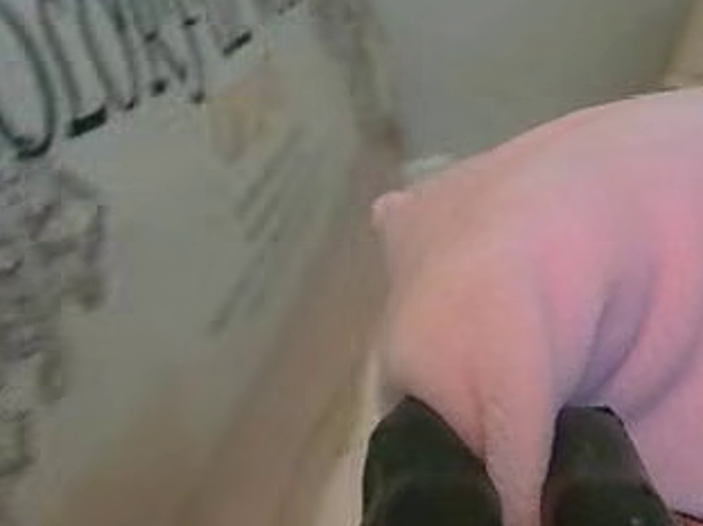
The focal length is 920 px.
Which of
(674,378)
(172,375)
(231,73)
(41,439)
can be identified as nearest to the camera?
(674,378)

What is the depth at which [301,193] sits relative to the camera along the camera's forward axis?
710 millimetres

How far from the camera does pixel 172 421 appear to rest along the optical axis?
1.378ft

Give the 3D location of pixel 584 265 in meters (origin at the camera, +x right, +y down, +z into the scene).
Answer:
(0.024, 0.000, 0.093)

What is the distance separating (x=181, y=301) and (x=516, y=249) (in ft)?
1.232

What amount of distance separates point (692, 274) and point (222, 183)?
1.487 ft

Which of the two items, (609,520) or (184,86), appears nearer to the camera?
(609,520)

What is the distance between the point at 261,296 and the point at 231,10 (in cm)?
19.2

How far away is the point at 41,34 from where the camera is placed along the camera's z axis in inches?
14.82

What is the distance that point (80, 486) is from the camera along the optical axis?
33.1cm

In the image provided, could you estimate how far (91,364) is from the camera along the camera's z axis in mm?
358

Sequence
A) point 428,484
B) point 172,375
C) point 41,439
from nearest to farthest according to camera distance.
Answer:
1. point 428,484
2. point 41,439
3. point 172,375

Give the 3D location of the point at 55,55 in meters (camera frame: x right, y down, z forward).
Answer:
(-0.116, -0.081, 0.382)

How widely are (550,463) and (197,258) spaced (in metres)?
0.415

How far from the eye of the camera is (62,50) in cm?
38.9

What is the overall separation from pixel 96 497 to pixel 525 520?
0.962ft

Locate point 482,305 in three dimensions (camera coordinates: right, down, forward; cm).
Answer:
(1.3, 0.4, 8.8)

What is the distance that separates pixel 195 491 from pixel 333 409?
7.83 inches

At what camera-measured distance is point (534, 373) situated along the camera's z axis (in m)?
0.083

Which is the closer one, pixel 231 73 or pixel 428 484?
pixel 428 484

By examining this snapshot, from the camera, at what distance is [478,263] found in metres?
0.091

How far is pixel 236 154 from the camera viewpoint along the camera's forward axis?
57.1cm

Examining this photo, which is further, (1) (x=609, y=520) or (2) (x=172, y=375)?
(2) (x=172, y=375)
